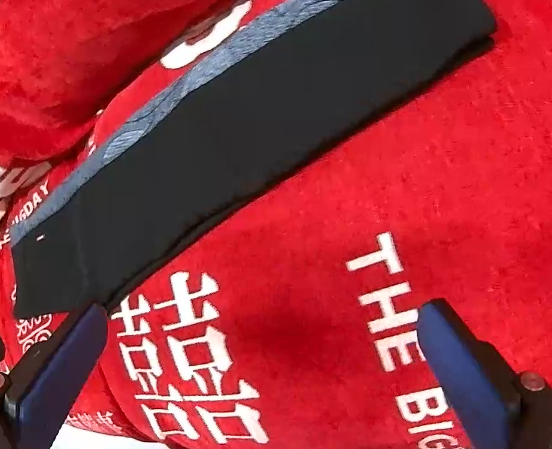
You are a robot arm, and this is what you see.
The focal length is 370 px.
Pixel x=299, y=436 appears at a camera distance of 33 cm.
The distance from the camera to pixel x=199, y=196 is 36 cm.
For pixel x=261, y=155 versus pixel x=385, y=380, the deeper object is pixel x=261, y=155.
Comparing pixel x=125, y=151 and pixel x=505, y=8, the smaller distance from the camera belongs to pixel x=505, y=8.
